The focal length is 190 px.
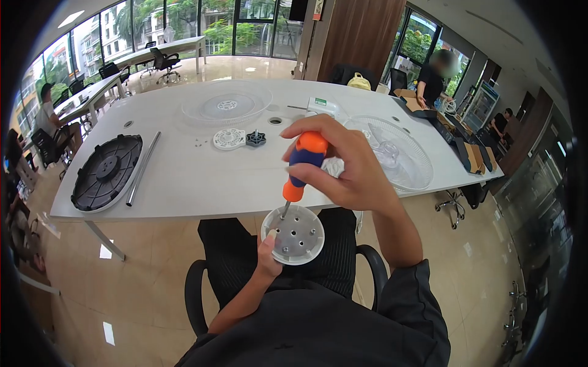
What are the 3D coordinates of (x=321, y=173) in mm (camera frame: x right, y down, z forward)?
(27, -10, 170)

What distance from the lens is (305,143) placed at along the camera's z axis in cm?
16.4

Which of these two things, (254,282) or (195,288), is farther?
(195,288)

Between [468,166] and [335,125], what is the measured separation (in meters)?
1.478

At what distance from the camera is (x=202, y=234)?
2.011 ft

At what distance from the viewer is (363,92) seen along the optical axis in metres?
1.269

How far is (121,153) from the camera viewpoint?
21.46 inches

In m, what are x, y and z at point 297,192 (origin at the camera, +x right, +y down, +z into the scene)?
(0.007, 0.009, 0.236)

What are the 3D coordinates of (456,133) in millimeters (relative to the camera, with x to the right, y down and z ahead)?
(1653, -520, 1292)

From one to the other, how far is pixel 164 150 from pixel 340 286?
30.61 inches

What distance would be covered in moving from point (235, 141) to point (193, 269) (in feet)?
1.509

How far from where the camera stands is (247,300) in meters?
0.314

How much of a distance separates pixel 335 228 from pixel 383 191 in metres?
0.468

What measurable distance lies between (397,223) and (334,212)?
0.458 meters

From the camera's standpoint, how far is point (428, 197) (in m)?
1.874

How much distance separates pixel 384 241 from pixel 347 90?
1.307m

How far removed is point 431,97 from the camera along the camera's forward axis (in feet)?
4.614

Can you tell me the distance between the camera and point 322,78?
2.050 m

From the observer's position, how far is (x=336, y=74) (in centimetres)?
136.8

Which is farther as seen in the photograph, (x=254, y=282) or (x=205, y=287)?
(x=205, y=287)
